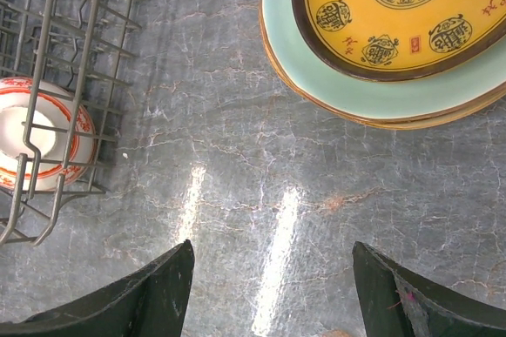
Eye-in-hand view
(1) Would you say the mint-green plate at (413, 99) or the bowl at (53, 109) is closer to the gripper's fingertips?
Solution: mint-green plate
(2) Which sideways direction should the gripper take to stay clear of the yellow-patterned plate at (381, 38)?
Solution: left
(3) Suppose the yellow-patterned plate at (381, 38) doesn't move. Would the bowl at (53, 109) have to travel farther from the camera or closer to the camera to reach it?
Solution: closer
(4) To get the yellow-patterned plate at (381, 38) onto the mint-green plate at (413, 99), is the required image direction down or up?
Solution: down
